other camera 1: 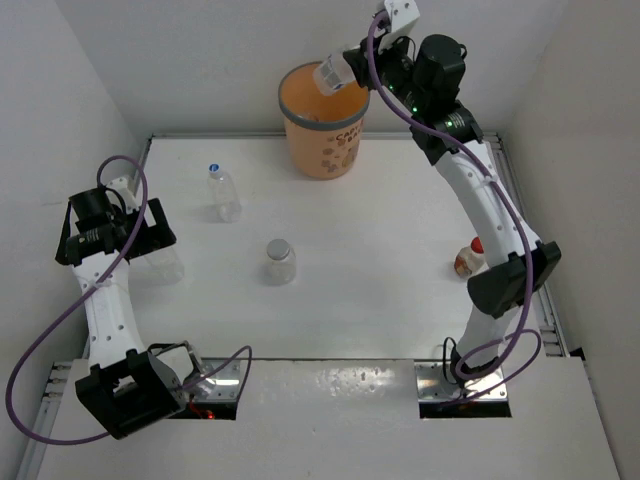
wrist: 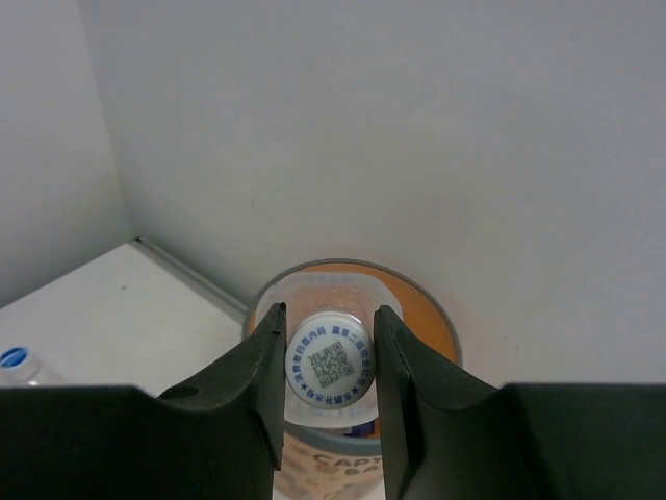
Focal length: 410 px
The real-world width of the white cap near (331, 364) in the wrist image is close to 20 millimeters.
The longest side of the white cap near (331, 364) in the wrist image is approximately 30 millimeters.
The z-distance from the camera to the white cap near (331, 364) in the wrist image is 122 millimeters.
